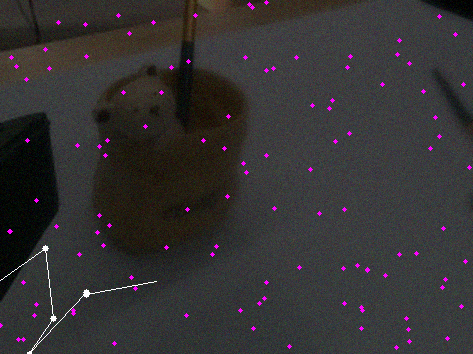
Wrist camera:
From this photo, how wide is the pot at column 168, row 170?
7.2 centimeters

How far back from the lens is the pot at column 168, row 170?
20.0 centimeters

